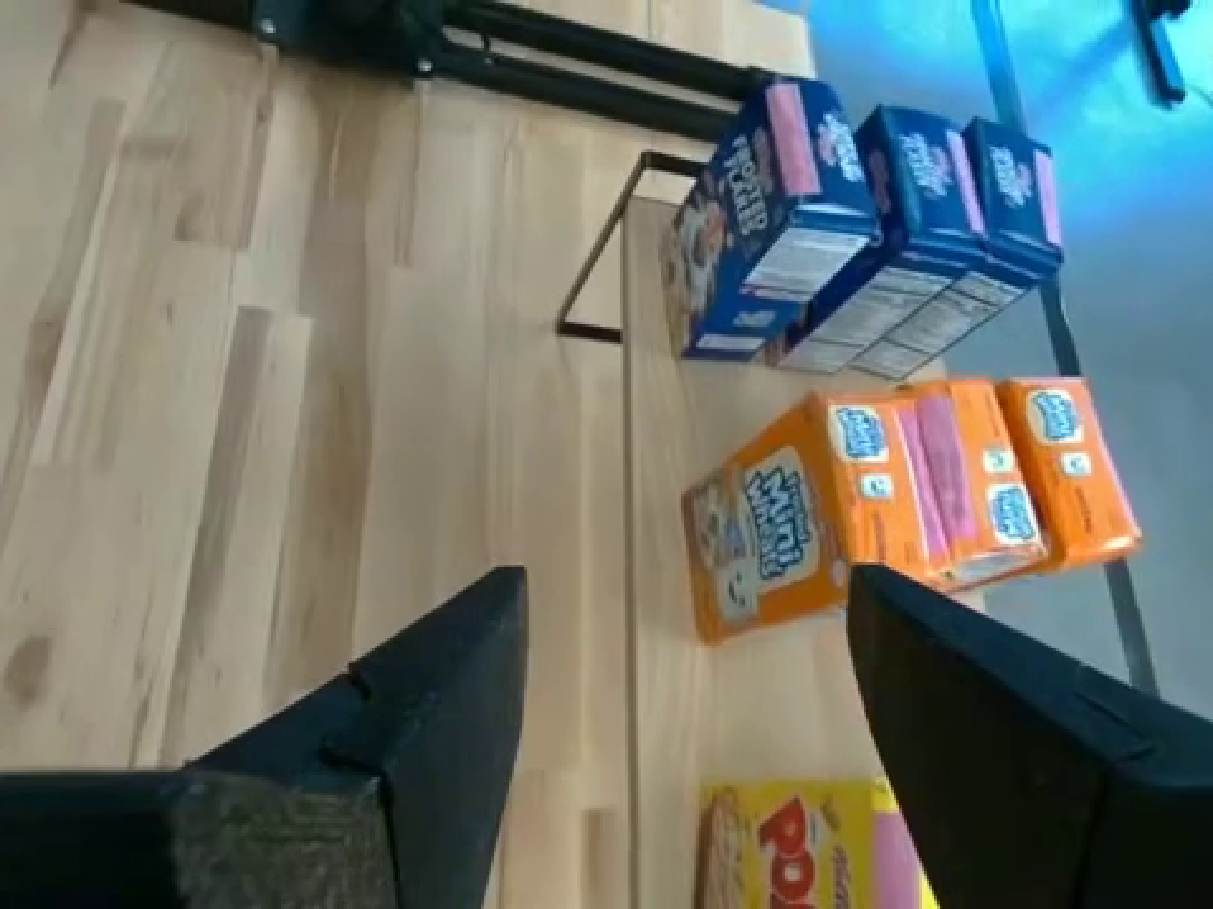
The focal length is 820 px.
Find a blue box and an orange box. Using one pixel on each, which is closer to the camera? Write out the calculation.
Blue box: pixel (923, 251), depth ≈ 34.3 cm
Orange box: pixel (1080, 502), depth ≈ 30.7 cm
Comparison: 30.7 < 34.3
Closer: orange box
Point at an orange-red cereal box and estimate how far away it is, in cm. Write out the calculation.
Position in the image: (986, 505)
Opposite edges: (963, 382), (995, 579)
Size in the image = √((995 − 963)² + (579 − 382)²) = 200 px
Real size ≈ 7.5 cm
Depth = focal length × real size / size in the image = 820 × 7.5 / 200 = 30.8 cm
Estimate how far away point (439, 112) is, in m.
0.62
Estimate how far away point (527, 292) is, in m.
0.58
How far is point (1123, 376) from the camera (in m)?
2.10
